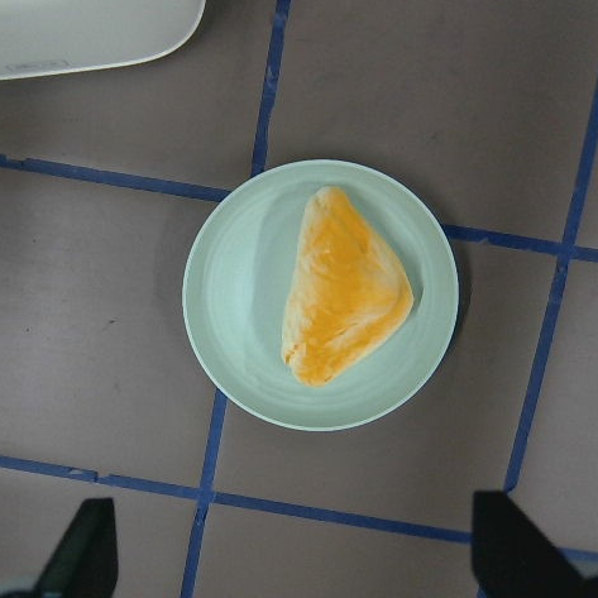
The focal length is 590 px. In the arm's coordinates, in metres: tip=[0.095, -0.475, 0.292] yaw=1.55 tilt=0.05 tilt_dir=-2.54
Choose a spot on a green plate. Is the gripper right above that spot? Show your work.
Green plate: at (239, 268)
Going straight down, the gripper lands at: (275, 343)
Offset right in the picture ≈ -0.026 m
Offset up in the picture ≈ 0.058 m
Picture right, in the arm's axes = (cos(yaw), sin(yaw)) = (cos(1.55), sin(1.55)) = (0.021, 1.000)
Picture up, in the arm's axes = (-sin(yaw), cos(yaw)) = (-1.000, 0.021)
Move = offset right × picture right + offset up × picture up = -0.026 × (0.021, 1.000) + 0.058 × (-1.000, 0.021) = (-0.059, -0.025) m
New position = tip + move = (0.095, -0.475) + (-0.059, -0.025) = (0.036, -0.500) m
Length of the move = √((-0.059)² + (-0.025)²) = 0.064 m
Lined up (within 0.02 m)? 0.064 ≥ 0.02, so no
